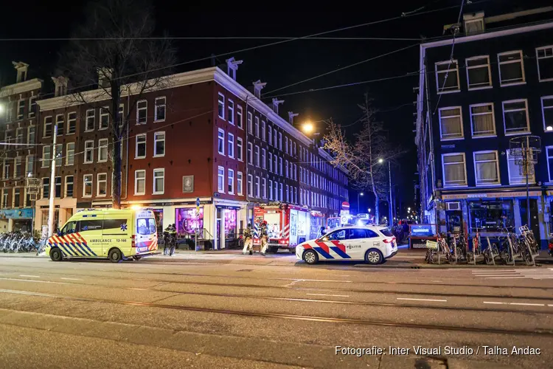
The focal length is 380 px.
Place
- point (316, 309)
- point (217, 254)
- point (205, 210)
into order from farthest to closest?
1. point (205, 210)
2. point (217, 254)
3. point (316, 309)

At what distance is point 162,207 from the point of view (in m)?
30.4

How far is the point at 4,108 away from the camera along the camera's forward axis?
133 ft

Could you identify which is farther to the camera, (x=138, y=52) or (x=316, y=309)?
(x=138, y=52)

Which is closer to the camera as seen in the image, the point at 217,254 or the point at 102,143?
the point at 217,254

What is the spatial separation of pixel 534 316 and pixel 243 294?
589cm

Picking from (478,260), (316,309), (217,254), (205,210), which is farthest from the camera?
(205,210)

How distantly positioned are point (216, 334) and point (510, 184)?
84.6 ft

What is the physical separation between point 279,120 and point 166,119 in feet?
50.0

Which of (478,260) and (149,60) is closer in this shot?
(478,260)

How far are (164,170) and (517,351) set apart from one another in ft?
95.1

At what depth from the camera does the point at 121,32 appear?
24531mm

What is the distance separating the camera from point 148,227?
1994 centimetres

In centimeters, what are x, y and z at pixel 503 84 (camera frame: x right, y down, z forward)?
(1589, -700, 2645)

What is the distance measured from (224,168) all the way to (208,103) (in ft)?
17.5

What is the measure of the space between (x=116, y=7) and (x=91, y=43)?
9.42 feet

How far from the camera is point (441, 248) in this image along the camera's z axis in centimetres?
1692

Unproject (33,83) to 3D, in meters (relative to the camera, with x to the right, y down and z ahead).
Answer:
(-25.32, -10.57, 39.34)

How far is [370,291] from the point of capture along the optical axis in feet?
31.1

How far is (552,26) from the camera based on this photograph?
2519 cm

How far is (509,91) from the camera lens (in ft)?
86.1

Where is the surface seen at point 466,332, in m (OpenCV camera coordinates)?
(2.93, 2.28, 5.82)

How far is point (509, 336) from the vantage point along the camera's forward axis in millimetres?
5594
